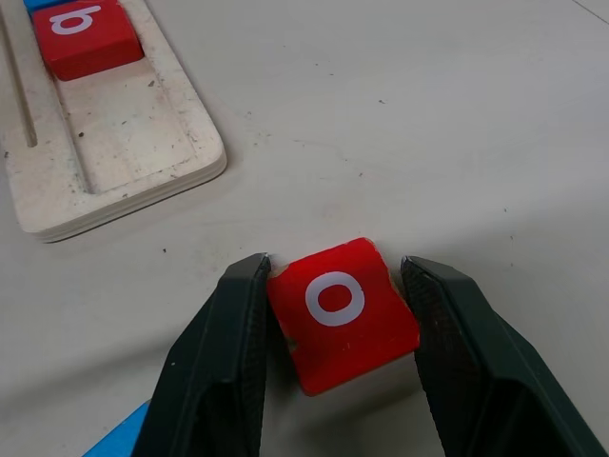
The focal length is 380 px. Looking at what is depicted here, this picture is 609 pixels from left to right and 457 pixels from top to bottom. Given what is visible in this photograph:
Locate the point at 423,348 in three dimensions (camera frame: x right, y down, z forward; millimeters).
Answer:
(30, 29, 88)

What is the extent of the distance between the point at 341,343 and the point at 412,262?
2.9 cm

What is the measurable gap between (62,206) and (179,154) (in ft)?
0.117

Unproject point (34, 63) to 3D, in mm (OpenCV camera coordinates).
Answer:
(-94, -59, 132)

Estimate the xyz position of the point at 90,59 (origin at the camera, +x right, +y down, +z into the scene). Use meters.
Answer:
(-0.072, -0.058, 0.128)

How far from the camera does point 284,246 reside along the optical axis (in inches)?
4.08

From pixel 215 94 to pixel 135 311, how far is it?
78 mm

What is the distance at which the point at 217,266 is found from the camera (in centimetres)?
10.1

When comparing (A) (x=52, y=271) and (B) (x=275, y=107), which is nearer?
(A) (x=52, y=271)

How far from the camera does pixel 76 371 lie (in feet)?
0.290

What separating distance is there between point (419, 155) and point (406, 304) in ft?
0.165

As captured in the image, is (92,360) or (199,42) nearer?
(92,360)

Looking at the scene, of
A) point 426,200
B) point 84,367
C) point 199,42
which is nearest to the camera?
point 84,367

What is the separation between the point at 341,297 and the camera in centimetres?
9.5

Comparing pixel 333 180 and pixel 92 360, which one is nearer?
pixel 92 360

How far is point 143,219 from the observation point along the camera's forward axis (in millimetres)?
107

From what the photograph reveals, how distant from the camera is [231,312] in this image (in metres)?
0.074

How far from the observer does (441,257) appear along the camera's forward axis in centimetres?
10.2

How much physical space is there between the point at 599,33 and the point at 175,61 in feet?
0.556

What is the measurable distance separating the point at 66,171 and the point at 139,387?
2.63 inches

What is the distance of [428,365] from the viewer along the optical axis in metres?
0.085

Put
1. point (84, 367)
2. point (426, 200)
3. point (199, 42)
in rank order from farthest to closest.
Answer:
point (199, 42) > point (426, 200) > point (84, 367)

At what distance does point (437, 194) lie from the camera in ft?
0.370
